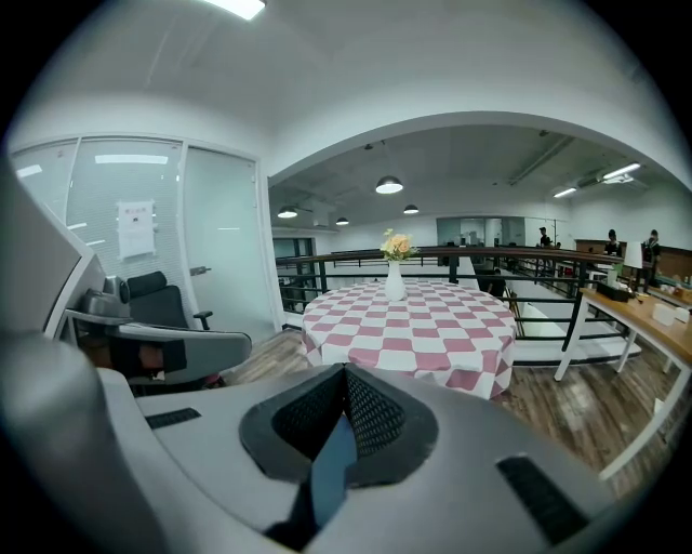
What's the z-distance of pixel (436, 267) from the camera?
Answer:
557.2 centimeters.
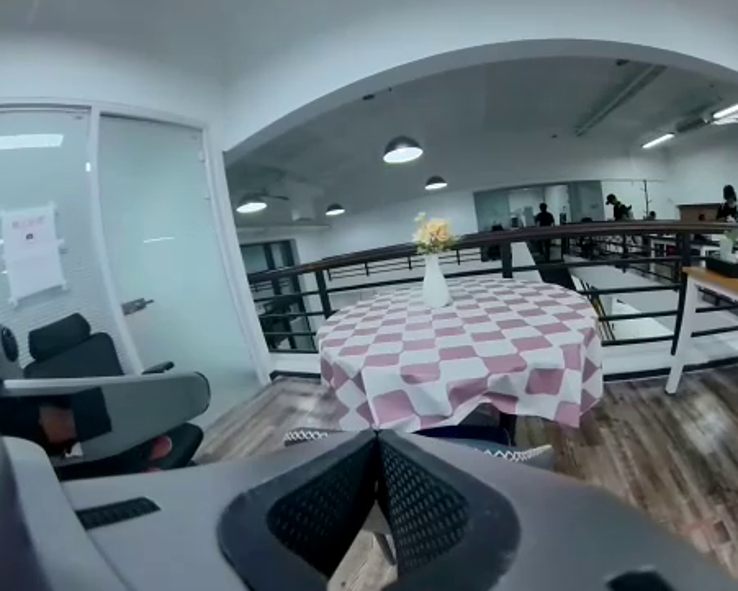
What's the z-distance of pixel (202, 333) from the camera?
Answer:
166.3 centimeters.
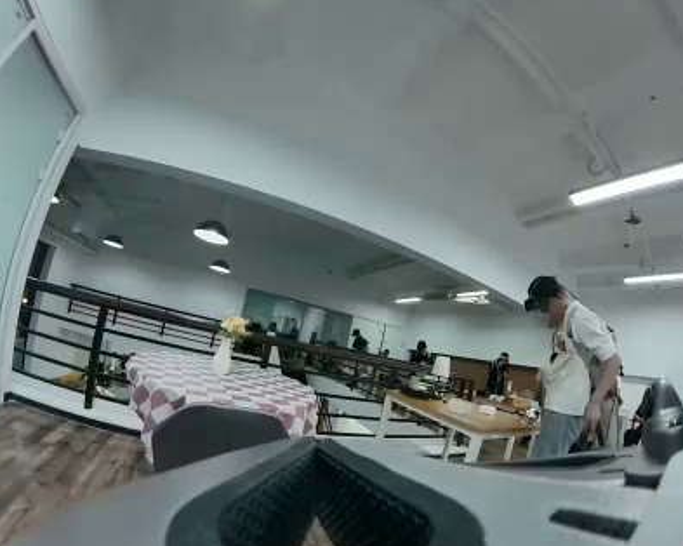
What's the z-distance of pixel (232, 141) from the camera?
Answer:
211.1 centimeters.
